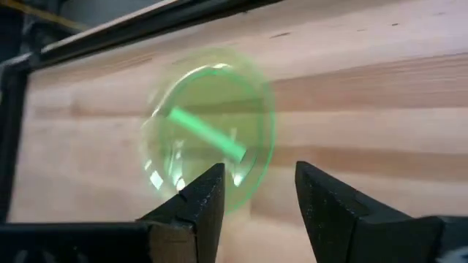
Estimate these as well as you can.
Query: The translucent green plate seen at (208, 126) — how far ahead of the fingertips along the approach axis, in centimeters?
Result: Around 12.0 centimetres to go.
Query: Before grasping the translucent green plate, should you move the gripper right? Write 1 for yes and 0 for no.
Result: 0
